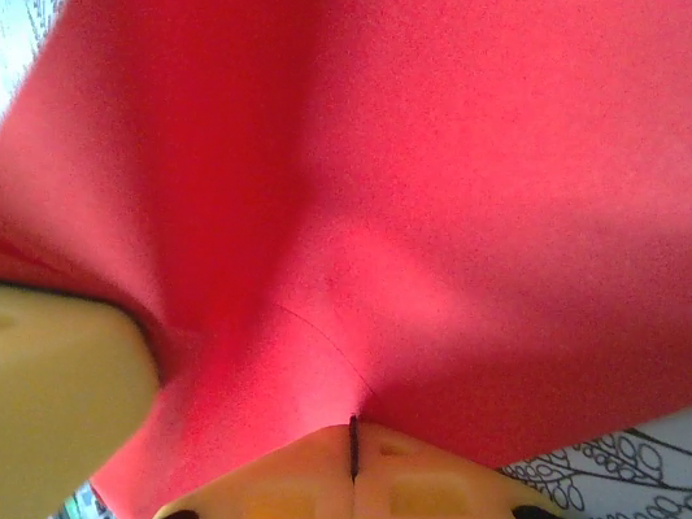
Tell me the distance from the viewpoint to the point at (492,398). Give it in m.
0.067 meters.
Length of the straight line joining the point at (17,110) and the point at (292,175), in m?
Straight line: 0.039 meters.
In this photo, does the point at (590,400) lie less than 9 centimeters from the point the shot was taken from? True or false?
true
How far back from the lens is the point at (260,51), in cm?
Roughly 6.7 centimeters from the viewpoint.
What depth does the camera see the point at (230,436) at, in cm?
Roughly 10.8 centimeters.
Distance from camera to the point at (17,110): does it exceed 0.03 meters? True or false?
true
